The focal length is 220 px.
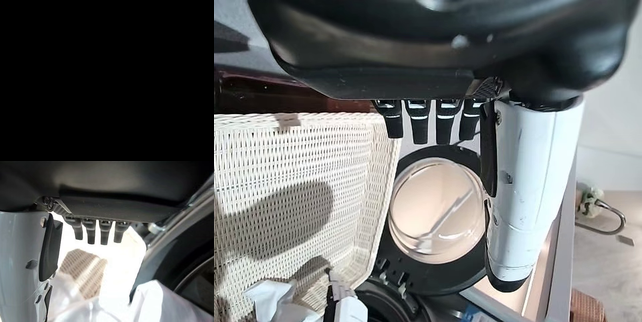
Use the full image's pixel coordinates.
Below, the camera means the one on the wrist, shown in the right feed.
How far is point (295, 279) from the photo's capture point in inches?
13.85

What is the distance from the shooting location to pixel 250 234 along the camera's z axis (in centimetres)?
27.1

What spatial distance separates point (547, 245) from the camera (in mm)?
508

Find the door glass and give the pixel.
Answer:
(435, 214)

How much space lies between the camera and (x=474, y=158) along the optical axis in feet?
1.735

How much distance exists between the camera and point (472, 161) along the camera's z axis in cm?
52.5
